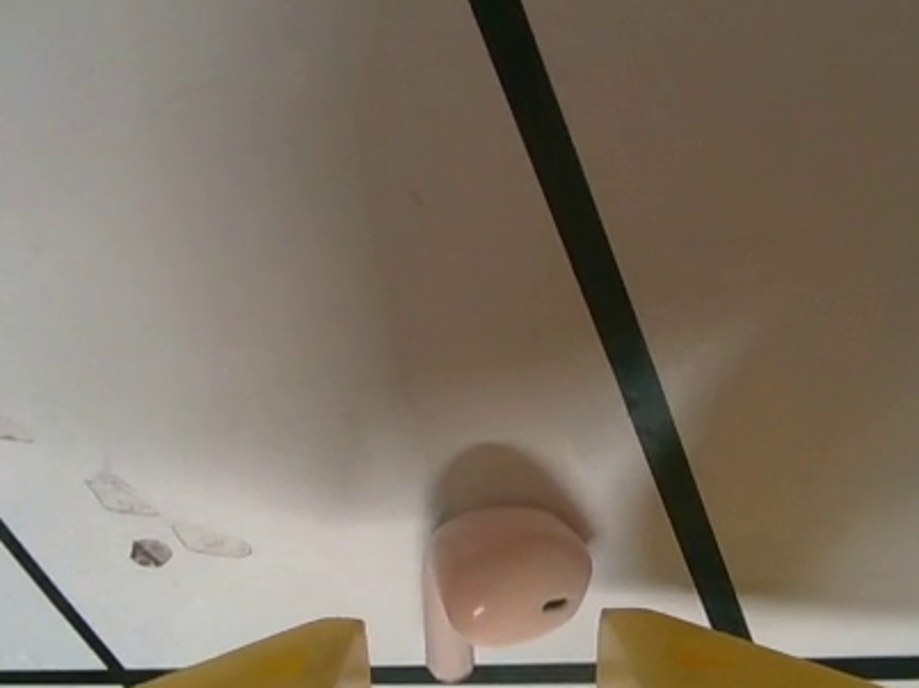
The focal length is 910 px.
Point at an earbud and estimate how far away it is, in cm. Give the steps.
Pixel: (510, 570)
Endpoints: (459, 517), (526, 641)
Size in pixels = sqrt((526 - 459)^2 + (641 - 517)^2) = 141 px
Actual size: about 1.5 cm
Depth = focal length * actual size / size in pixels = 910 * 1.5 / 141 = 9.7 cm
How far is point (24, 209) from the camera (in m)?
0.096
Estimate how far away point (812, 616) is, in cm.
9.5
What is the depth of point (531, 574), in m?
0.092
